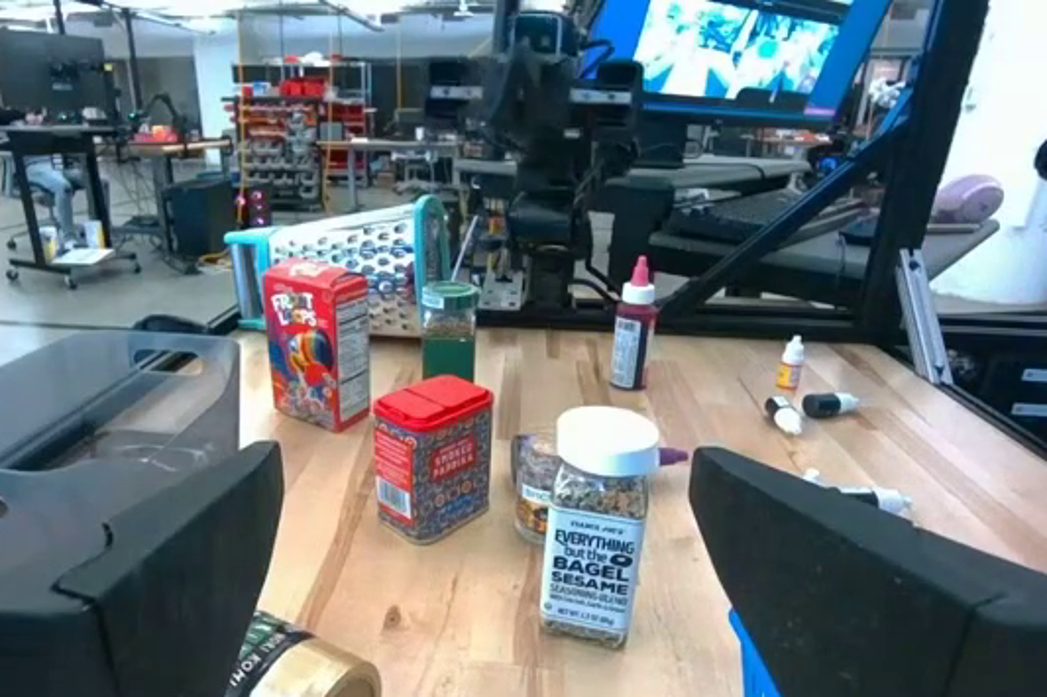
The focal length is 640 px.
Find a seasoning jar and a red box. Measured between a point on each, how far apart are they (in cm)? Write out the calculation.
Seasoning jar: at (607, 438), depth ≈ 29.9 cm
Red box: at (315, 293), depth ≈ 49.6 cm
Difference in the image plane ≈ 19.5 cm
Depth difference = 49.6 - 29.9 = 19.7 cm
Straight-line distance = sqrt(difference in the image plane^2 + depth difference^2) = sqrt(19.5^2 + 19.7^2) = 27.7 cm
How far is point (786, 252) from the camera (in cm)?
85.4
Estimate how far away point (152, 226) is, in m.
3.704
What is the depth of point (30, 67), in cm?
328.3
